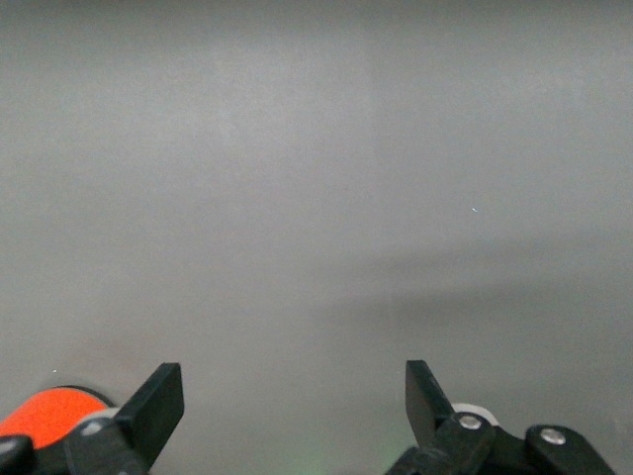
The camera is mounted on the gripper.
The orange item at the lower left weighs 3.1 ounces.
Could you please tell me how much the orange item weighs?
The orange item weighs 3.1 ounces.
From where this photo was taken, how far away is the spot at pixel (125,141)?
About 56.1 centimeters
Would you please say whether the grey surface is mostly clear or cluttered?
Mostly clear
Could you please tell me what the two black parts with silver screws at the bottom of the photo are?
Gripper fingers
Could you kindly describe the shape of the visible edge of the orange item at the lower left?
Curved, rounded
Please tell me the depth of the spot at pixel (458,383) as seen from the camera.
About 61.7 centimeters
